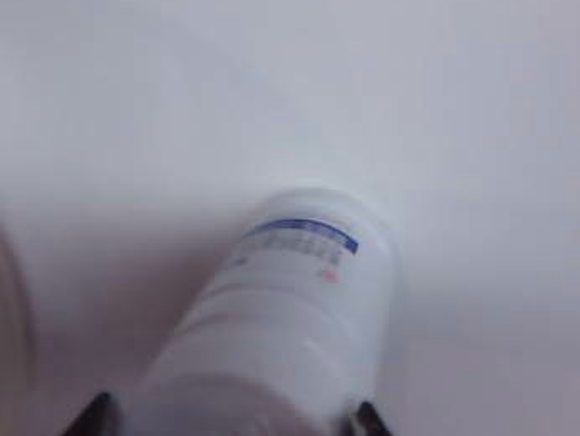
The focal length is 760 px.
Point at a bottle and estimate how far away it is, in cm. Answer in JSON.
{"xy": [252, 389], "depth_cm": 9.8}
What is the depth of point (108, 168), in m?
0.173
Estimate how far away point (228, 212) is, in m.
0.173
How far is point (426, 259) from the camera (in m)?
0.171
